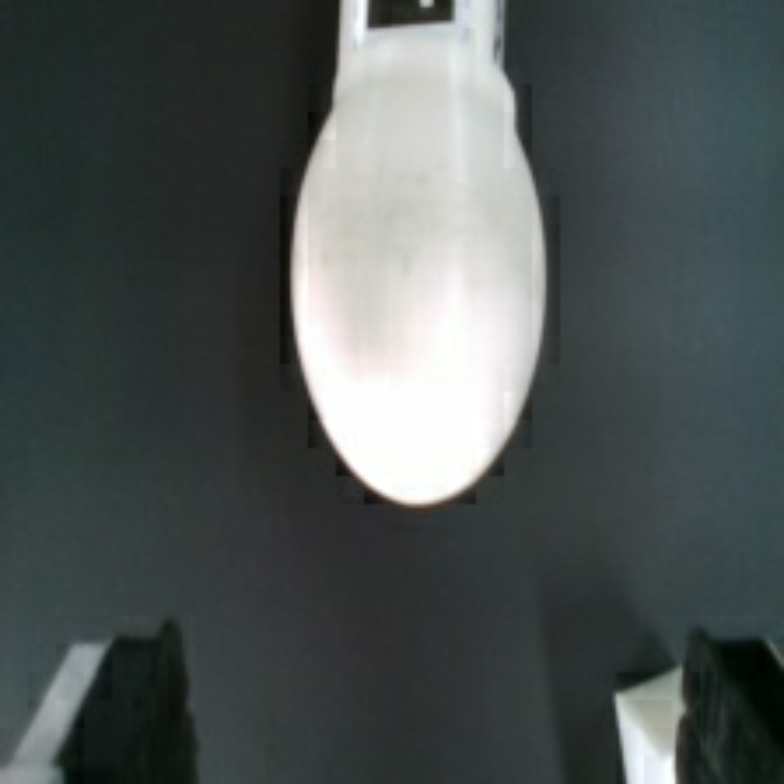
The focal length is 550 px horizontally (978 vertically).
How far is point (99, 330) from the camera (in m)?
0.165
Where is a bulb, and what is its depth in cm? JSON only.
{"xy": [421, 281], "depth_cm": 10.8}
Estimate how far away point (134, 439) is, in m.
0.165
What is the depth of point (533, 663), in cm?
16.6
